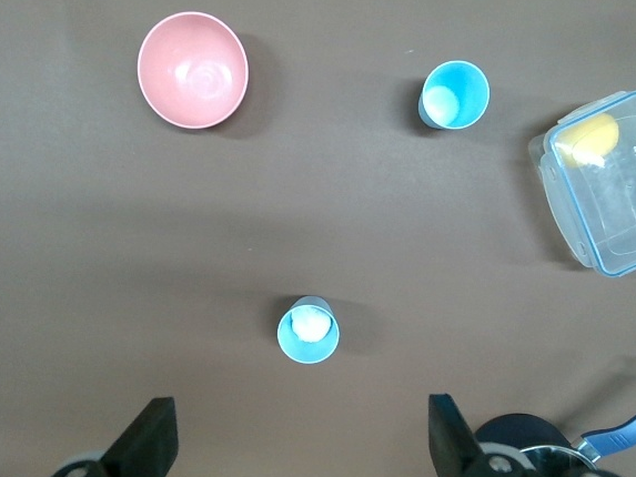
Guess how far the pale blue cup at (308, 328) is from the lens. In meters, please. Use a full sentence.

The depth of the pale blue cup at (308, 328) is 0.582 m.

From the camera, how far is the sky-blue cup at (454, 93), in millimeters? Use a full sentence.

The camera is separated from the sky-blue cup at (454, 93) by 549 mm.

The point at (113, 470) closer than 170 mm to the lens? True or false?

True.

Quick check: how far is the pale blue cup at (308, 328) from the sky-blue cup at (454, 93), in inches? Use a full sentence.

The Euclidean distance from the pale blue cup at (308, 328) to the sky-blue cup at (454, 93) measures 14.3 in.

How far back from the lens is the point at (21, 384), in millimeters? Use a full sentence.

The z-distance from the camera to the point at (21, 384) is 646 mm.

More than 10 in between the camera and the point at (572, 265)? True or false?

True.

